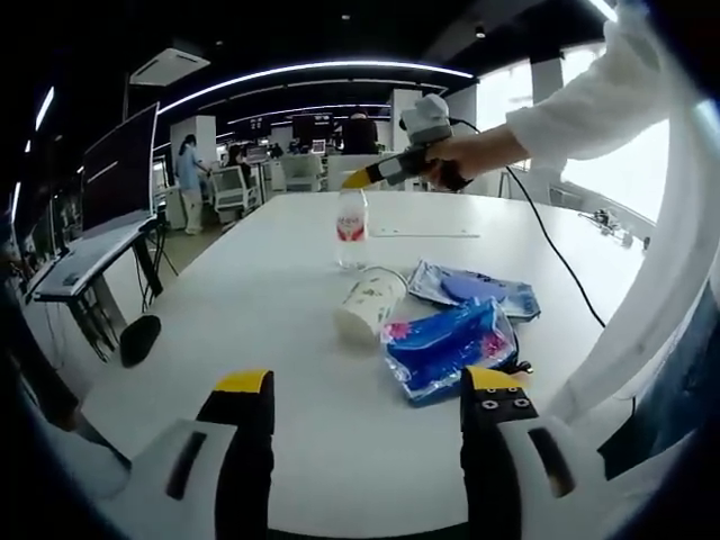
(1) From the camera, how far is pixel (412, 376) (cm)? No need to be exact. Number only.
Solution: 22
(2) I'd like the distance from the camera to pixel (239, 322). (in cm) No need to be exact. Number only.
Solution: 30
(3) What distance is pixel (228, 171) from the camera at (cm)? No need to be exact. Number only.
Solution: 237
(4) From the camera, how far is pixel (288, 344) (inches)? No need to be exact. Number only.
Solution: 11
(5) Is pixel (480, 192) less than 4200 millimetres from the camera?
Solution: yes
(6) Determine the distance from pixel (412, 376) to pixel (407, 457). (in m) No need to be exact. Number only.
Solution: 0.08
